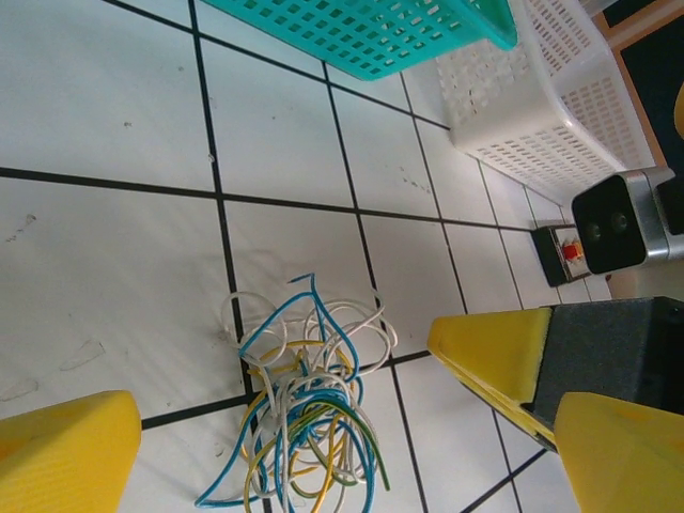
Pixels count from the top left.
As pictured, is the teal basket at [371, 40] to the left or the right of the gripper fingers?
Right

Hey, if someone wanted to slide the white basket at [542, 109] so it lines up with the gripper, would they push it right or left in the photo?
Left

